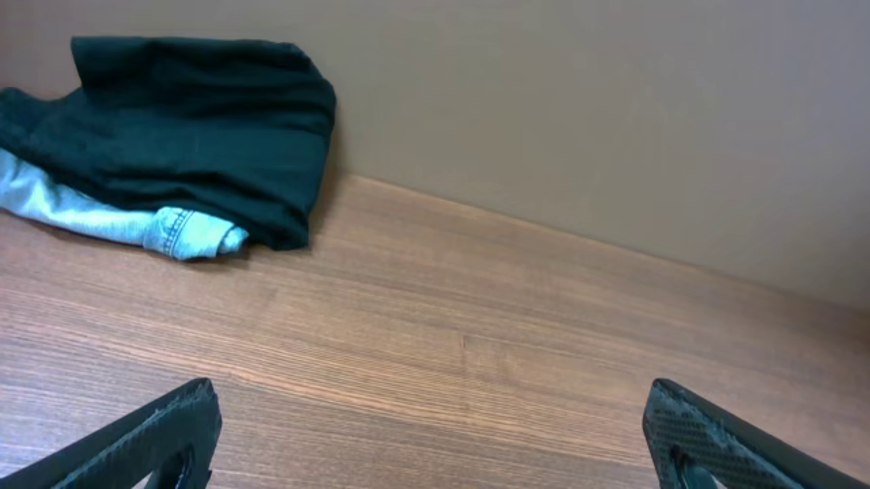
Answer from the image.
1. left shift needed to align gripper with the denim at (123,218)? Return a boolean.
True
